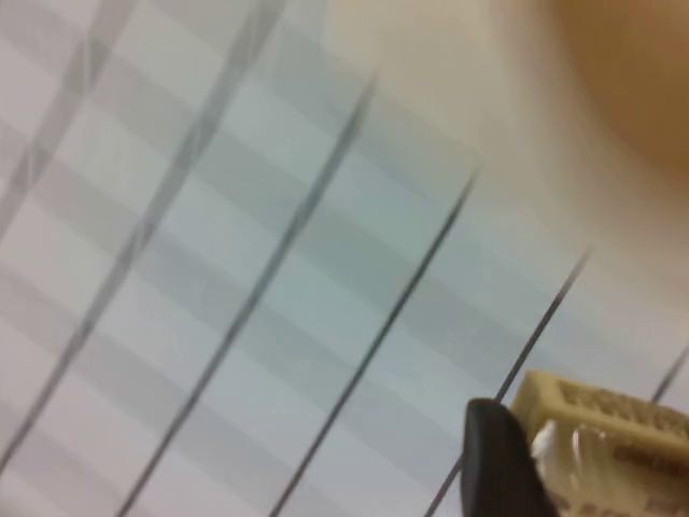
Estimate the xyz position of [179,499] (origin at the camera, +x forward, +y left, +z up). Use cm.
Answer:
(25.4, 6.3, -8.8)

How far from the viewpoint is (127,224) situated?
262 mm

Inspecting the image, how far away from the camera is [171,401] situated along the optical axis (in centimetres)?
25.8

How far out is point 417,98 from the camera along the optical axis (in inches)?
10.15

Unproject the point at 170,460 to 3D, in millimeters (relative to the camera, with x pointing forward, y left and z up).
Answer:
(256, 67, -73)

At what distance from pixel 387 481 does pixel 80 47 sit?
210mm

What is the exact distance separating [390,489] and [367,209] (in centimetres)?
10.9

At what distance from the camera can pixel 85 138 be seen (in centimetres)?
26.4

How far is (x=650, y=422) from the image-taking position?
0.12 meters

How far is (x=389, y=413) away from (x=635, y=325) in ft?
0.33

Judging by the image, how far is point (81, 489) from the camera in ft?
0.84

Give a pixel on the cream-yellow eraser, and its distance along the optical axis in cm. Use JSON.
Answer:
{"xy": [604, 432], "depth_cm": 11.9}

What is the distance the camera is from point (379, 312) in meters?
0.26

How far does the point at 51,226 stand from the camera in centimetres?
26.4

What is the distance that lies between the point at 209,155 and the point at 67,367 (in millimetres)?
101
